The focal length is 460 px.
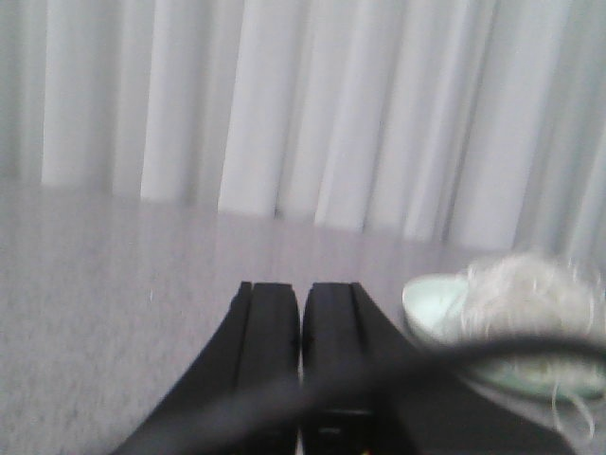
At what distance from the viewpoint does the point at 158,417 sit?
0.068m

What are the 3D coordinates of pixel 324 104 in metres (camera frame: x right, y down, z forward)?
(0.032, -0.157, 0.718)

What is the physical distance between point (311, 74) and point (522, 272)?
1.454ft

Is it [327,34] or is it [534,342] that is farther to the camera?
[327,34]

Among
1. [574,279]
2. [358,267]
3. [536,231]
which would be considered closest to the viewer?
[574,279]

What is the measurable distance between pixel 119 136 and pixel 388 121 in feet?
1.411

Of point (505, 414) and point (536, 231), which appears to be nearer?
point (505, 414)

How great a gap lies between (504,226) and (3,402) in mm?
692

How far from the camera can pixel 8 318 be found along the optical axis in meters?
0.344

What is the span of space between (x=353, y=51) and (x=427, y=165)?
205 millimetres

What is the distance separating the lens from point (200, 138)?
0.751 meters

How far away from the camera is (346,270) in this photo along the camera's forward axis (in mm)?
551

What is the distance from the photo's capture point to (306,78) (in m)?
0.715

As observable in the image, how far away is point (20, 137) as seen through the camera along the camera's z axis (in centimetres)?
74.4

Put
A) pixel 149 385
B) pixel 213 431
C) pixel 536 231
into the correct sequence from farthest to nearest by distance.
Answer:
pixel 536 231 > pixel 149 385 > pixel 213 431

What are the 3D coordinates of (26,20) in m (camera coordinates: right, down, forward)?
(-0.407, -0.273, 0.688)

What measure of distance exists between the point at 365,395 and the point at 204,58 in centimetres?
70.5

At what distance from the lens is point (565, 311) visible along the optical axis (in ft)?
1.204

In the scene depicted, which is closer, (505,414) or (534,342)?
(505,414)

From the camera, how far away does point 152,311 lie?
15.09 inches

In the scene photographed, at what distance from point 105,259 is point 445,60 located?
1.750 ft

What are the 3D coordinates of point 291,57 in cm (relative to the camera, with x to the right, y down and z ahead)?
(-1.9, -22.3, 69.9)

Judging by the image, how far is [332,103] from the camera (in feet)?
2.339
